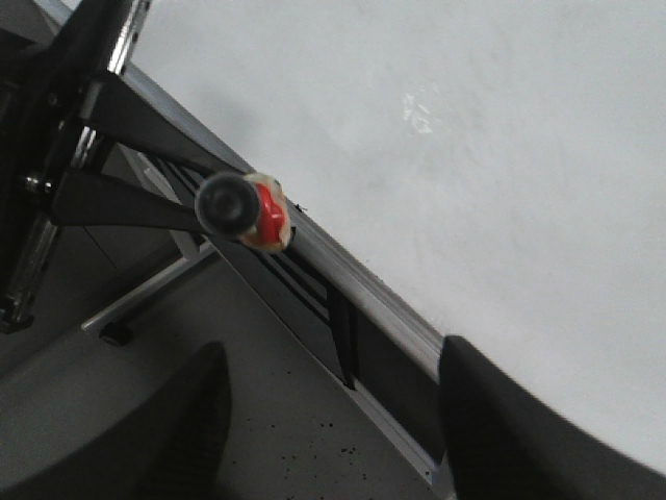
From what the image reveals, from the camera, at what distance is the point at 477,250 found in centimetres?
23.6

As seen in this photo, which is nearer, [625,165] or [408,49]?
[625,165]

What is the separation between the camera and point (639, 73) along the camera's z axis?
19.4 centimetres

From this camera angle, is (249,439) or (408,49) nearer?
(408,49)

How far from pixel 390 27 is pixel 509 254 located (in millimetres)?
129

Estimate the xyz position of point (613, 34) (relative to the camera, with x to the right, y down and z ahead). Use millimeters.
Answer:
(107, -79, 199)

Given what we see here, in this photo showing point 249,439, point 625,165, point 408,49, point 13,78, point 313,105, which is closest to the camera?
point 13,78

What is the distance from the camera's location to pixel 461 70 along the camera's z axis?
23.8 cm

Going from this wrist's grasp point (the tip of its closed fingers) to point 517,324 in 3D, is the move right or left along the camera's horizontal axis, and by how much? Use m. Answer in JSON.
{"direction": "right", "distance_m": 0.079}

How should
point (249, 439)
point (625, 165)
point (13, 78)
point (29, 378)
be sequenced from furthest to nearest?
1. point (29, 378)
2. point (249, 439)
3. point (625, 165)
4. point (13, 78)

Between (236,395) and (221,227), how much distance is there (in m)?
1.112

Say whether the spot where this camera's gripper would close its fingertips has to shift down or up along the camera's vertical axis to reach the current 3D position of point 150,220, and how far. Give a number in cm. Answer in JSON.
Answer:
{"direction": "up", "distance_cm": 3.9}

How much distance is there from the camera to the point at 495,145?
229mm

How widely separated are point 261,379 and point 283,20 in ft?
3.216

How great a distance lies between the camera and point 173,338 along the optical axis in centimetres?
124.8

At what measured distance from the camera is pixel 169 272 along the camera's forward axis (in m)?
1.285

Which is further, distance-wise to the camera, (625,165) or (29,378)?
(29,378)

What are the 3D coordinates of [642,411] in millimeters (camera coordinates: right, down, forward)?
(117, 66, 196)

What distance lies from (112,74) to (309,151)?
126 millimetres

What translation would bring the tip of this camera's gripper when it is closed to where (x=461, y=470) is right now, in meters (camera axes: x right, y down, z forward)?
(0.023, 0.013, -0.018)

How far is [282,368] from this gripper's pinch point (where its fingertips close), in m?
1.088

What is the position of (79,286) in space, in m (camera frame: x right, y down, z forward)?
(-0.596, 0.111, 1.189)

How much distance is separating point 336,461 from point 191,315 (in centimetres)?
50.1

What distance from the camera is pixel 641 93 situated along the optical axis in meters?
0.194

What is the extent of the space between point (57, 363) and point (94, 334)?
103mm

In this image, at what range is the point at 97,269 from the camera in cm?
118.6

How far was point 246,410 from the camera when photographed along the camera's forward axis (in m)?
1.136
